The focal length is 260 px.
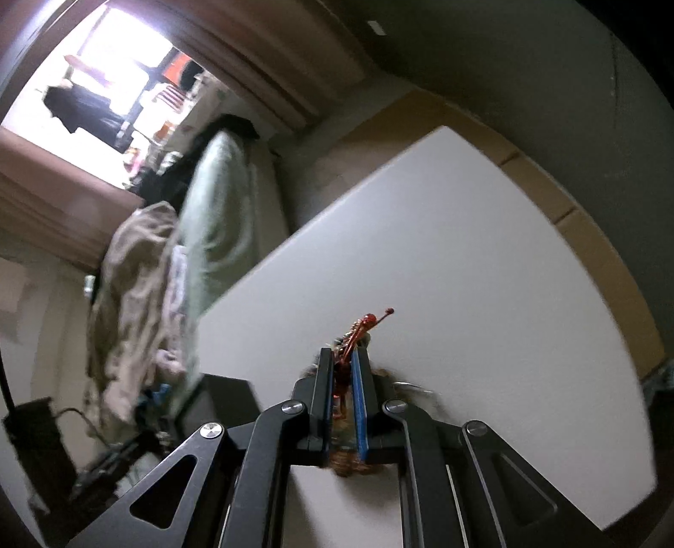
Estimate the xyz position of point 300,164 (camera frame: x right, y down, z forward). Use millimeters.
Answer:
(-190, -573, 1279)

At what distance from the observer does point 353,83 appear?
1.25 meters

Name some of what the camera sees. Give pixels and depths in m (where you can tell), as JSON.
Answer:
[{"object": "brown beads", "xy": [349, 463], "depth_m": 0.137}, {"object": "red bracelet", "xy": [358, 333]}]

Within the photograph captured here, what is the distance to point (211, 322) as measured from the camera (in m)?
0.35

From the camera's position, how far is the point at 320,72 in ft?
3.74

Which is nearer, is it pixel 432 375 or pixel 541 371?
pixel 541 371

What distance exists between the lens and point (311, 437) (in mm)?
66

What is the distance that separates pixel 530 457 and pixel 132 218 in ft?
2.97

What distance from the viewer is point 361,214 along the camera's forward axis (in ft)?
0.81

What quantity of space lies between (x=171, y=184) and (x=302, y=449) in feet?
3.77

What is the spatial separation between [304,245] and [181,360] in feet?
0.99

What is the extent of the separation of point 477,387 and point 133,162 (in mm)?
2800

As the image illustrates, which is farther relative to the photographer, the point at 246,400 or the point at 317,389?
the point at 246,400

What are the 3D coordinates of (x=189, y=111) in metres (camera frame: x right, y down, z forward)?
(-0.876, -0.983, 1.161)

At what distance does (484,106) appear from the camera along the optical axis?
615 mm

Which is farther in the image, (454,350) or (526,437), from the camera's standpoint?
(454,350)

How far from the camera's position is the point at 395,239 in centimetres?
21.1

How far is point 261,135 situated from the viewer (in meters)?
1.40
